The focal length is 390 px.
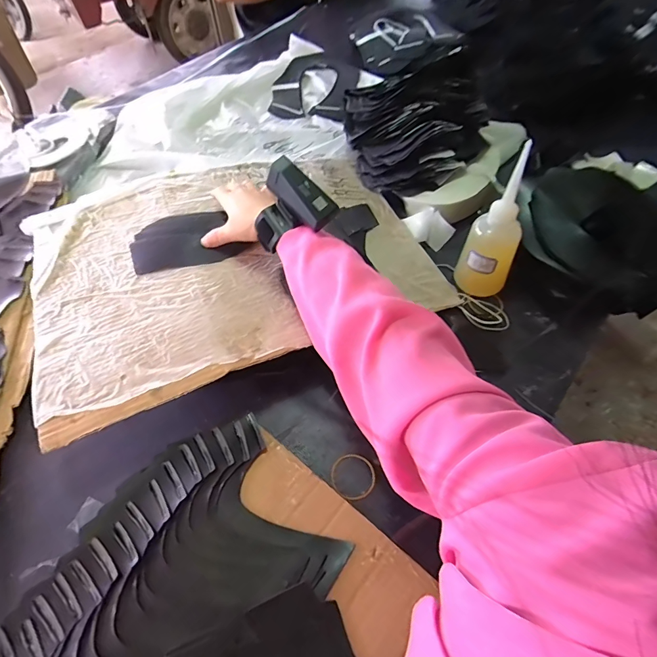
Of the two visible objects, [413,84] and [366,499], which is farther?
[413,84]

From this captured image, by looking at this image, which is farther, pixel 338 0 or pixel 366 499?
pixel 338 0

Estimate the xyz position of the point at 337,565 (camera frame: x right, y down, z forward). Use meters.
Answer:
(0.008, 0.209, 0.346)

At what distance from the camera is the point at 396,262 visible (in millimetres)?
511

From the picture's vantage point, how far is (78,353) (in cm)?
40.3

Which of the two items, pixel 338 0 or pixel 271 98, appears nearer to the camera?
pixel 271 98

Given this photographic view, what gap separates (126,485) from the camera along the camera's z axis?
1.305ft

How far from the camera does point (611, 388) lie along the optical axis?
1.217 metres

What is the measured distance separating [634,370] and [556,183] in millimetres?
1040

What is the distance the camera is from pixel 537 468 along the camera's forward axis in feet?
0.643

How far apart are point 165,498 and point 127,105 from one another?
0.764 m

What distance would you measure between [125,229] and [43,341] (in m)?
0.168

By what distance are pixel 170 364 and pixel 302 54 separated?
0.854 meters

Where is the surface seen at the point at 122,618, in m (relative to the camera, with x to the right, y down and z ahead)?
(-0.174, 0.246, 0.332)

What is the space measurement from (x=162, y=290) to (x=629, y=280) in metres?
0.535

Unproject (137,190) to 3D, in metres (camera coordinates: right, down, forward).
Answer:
(-0.263, -0.190, 0.540)

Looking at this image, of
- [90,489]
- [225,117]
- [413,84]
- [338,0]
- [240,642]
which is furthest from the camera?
[338,0]

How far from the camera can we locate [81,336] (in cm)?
41.4

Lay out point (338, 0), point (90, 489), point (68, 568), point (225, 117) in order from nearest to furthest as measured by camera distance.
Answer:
point (68, 568) → point (90, 489) → point (225, 117) → point (338, 0)

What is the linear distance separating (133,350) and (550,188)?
0.540 metres

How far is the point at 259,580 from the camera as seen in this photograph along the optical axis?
341mm

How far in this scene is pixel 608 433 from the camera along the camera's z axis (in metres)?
1.149

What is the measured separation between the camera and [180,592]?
34.2 cm
